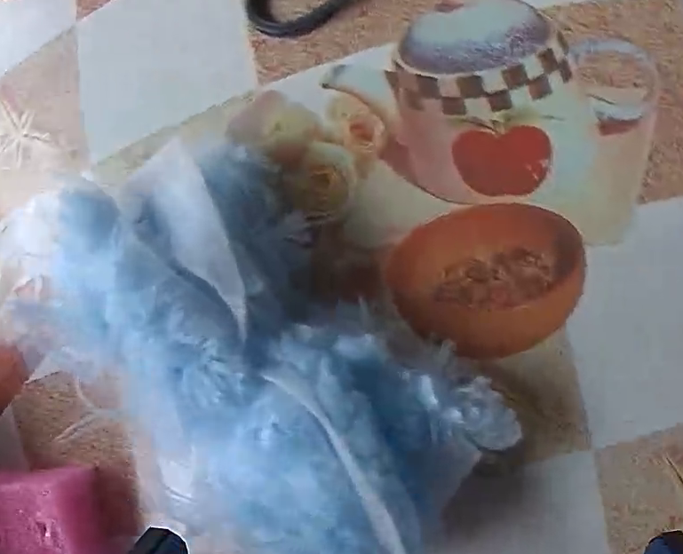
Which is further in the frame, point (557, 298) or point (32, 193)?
point (32, 193)

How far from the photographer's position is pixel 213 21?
0.539 feet

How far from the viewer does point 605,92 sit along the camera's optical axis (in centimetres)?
13.5

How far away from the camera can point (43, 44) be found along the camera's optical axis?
18.3 cm

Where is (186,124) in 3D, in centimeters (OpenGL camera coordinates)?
(-4.9, 4.9, -16.5)

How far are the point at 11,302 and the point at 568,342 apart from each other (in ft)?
0.63

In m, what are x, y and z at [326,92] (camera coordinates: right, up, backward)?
(-0.005, 0.054, -0.154)

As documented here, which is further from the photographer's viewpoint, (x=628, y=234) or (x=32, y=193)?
(x=32, y=193)

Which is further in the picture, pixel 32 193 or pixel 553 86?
pixel 32 193

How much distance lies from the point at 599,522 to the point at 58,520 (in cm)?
17.1

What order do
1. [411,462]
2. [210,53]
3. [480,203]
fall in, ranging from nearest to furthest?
[411,462] < [480,203] < [210,53]

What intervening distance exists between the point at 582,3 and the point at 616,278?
0.08 m

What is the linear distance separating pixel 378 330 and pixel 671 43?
0.399 feet

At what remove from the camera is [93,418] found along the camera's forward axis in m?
0.17

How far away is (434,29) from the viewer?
0.15 metres

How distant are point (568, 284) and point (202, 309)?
0.305 feet

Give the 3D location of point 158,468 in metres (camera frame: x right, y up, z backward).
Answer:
(-0.060, -0.059, -0.162)

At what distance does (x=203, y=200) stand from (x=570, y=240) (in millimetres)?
94

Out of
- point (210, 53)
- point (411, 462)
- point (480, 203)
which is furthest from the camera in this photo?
point (210, 53)

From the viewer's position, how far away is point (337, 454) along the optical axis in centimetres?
11.3

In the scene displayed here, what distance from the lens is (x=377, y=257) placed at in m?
0.15

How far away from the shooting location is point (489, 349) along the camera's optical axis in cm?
14.0

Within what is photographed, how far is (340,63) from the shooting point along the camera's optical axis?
0.15m
